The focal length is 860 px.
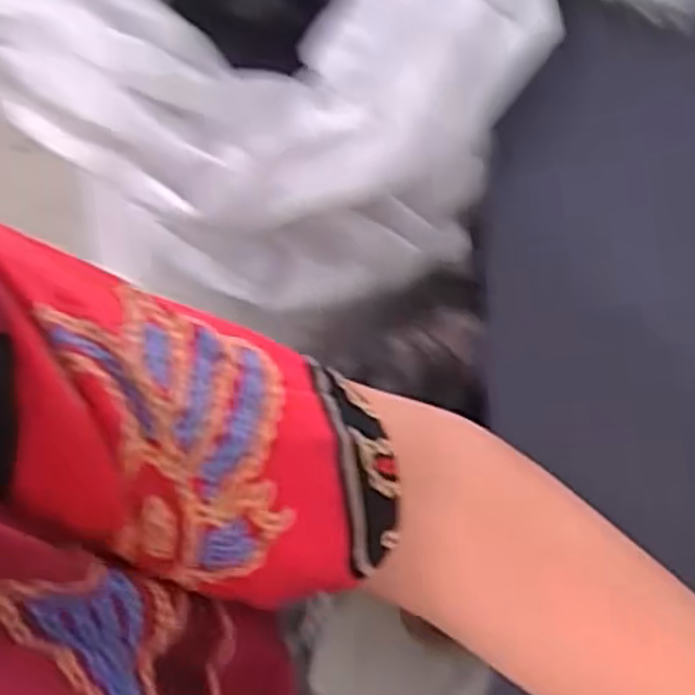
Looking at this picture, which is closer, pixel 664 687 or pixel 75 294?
pixel 75 294

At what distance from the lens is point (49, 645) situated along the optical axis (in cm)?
23.9

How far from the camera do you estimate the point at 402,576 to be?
0.309m

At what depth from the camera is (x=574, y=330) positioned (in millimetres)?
462

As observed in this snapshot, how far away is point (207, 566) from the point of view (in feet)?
0.874

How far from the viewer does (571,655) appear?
288mm

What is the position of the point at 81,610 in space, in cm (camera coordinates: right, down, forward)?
(-7.2, 7.4, 24.8)

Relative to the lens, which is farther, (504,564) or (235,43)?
(235,43)

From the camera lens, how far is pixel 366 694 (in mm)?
817

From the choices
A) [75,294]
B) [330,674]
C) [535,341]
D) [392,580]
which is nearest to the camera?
[75,294]

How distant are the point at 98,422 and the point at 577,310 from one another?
0.985 ft

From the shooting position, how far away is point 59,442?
0.756 feet

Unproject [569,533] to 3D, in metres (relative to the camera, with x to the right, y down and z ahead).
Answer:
(0.081, 0.067, 0.301)

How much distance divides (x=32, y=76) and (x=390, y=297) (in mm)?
243

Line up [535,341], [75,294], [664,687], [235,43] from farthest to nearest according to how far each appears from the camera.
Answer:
[235,43]
[535,341]
[664,687]
[75,294]

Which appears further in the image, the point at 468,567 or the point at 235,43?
the point at 235,43

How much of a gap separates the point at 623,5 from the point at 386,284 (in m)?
0.225

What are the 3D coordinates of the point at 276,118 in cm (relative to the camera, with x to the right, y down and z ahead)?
(-3.5, -12.1, 46.7)

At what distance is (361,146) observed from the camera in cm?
43.4

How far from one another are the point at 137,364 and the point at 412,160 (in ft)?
0.770

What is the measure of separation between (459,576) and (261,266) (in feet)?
0.900

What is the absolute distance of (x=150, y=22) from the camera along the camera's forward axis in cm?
48.9

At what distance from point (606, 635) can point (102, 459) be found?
173mm
